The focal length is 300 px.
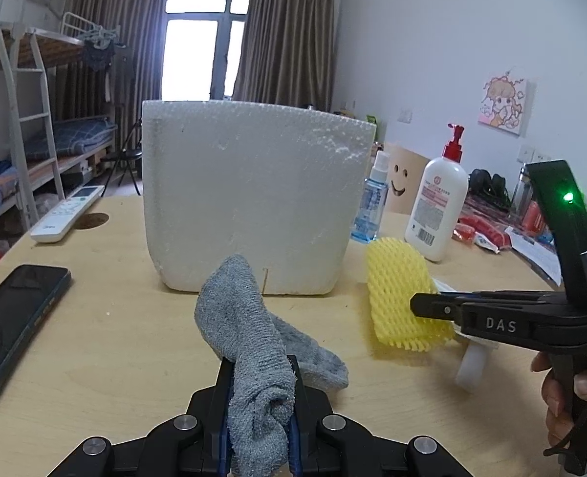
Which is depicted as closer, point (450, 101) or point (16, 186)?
point (16, 186)

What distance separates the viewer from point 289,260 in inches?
9.89

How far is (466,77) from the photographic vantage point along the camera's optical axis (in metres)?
1.329

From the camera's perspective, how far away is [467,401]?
185 mm

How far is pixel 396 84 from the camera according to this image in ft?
6.706

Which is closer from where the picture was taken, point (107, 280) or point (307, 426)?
point (307, 426)

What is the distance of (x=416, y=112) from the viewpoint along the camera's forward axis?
1831 millimetres

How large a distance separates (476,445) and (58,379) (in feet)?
0.970

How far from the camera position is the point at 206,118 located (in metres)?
0.186

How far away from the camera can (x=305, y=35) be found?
2.958 meters

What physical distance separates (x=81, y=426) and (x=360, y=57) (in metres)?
3.232

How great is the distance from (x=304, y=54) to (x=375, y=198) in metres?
3.430

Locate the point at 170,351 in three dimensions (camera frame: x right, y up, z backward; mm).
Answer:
(-85, -77, -185)

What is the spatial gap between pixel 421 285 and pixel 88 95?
3.850 metres

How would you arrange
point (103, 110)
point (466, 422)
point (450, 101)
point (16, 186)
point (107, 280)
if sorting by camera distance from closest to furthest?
1. point (466, 422)
2. point (107, 280)
3. point (16, 186)
4. point (450, 101)
5. point (103, 110)

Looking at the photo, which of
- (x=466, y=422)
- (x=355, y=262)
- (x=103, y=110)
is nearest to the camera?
(x=466, y=422)

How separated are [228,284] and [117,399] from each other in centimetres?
11.6

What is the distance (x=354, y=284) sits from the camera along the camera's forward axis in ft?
1.011

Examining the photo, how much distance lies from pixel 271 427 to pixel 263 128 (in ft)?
0.593

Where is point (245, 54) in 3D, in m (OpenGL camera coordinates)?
(-0.462, 2.111, -2.936)

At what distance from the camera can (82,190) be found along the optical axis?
1.304 feet

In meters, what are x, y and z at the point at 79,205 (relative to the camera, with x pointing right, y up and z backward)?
(-0.294, 0.059, -0.343)

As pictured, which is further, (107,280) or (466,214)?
(466,214)
